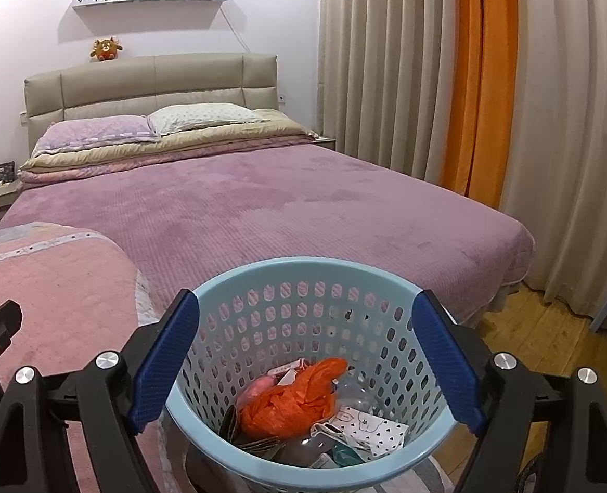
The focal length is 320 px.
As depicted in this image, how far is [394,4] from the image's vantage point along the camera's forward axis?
5.146ft

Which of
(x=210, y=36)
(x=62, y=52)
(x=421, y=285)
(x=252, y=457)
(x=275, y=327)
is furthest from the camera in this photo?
(x=210, y=36)

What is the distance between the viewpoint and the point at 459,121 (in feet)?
5.053

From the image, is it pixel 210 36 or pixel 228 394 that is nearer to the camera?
pixel 228 394

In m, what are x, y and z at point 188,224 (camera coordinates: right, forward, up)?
(-0.321, 0.851, 0.056)

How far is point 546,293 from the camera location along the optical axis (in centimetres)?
130.5

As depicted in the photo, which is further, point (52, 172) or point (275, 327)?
point (52, 172)

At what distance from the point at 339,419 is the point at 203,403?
139 millimetres

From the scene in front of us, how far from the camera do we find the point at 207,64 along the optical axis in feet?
6.298

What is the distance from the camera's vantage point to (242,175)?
4.197 ft

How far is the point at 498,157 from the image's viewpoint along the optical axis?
1412 millimetres

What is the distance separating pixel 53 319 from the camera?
0.226 meters

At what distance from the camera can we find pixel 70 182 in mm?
1203

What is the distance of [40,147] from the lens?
118.4 centimetres

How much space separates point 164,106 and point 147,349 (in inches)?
84.96

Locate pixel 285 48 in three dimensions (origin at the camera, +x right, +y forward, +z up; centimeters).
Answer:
(-15.5, 229.8, 164.0)

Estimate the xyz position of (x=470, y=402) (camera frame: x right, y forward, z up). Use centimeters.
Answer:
(4.7, 7.4, -4.6)

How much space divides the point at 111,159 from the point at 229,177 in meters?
0.667

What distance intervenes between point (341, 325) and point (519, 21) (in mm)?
1775

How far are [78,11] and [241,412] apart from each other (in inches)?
99.33

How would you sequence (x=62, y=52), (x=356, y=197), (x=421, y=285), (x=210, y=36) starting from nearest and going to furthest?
(x=421, y=285) < (x=356, y=197) < (x=62, y=52) < (x=210, y=36)

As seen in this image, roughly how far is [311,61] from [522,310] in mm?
2476
